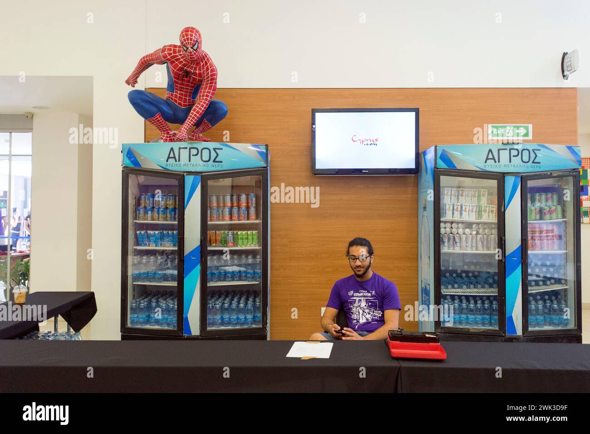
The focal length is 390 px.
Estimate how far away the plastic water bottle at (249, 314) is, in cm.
386.5
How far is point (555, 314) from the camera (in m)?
3.83
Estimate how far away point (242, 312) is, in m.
3.83
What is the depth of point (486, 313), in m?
3.84
